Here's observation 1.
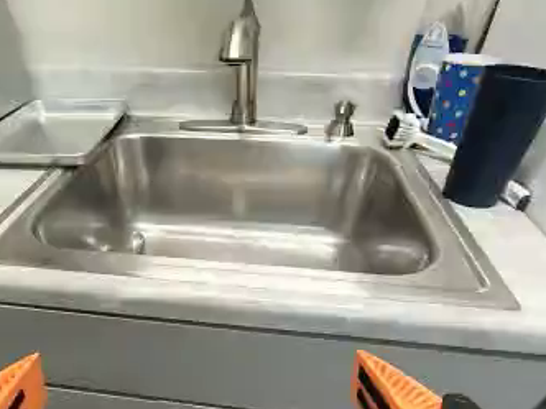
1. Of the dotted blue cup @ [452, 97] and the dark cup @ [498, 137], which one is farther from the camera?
The dotted blue cup sits farther back.
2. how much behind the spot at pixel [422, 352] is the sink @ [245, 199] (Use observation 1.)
I'd say 415 mm.
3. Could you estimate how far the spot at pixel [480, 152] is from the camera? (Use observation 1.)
I'd estimate 586 mm.
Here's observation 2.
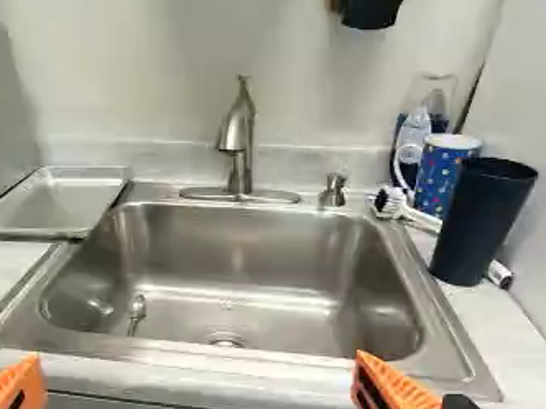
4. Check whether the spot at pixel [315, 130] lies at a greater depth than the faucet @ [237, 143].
Yes.
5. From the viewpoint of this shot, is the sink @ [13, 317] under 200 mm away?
No.
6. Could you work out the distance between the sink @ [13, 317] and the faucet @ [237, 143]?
Looks like 402 mm.
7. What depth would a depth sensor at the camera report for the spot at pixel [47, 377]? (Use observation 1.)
Roughly 464 mm.
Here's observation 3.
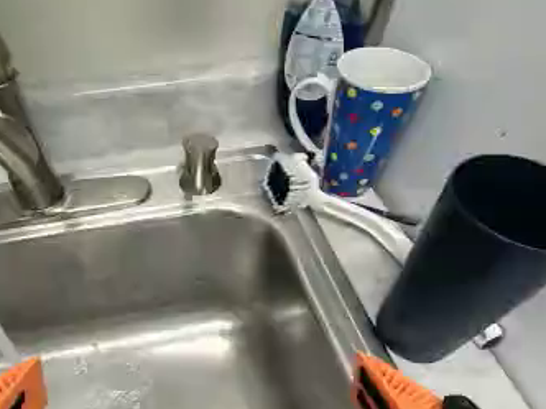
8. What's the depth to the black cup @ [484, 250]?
The camera is 263 mm from the black cup @ [484, 250].
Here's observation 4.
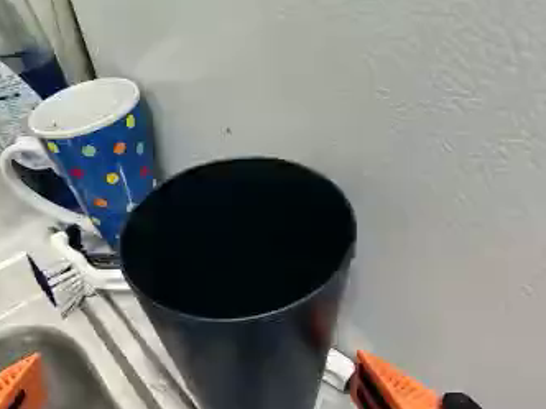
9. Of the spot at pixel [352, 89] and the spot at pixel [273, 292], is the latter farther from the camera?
Yes.
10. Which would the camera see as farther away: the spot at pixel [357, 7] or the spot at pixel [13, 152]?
Probably the spot at pixel [13, 152].
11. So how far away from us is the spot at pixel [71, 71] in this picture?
386 mm from the camera.
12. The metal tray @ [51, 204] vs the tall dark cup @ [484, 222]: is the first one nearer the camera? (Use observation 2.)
No.
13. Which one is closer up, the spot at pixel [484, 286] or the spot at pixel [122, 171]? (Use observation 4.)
Going with the spot at pixel [484, 286].
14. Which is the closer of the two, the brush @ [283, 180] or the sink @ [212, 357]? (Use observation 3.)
Pretty sure it's the brush.
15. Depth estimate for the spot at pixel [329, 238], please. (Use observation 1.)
854 mm, roughly.
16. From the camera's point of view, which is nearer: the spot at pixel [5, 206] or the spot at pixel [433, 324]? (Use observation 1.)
Should be the spot at pixel [433, 324].
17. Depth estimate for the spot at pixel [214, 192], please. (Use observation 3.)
Around 499 mm.
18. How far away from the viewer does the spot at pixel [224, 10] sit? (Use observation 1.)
It's about 847 mm away.
